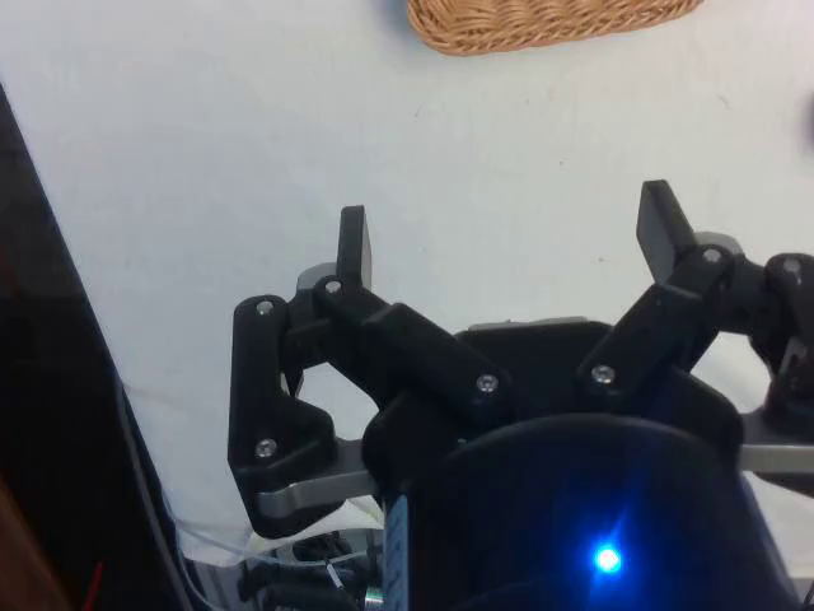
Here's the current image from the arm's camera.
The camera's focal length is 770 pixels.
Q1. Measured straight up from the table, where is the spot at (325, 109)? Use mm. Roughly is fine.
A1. 0

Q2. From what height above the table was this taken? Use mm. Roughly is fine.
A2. 560

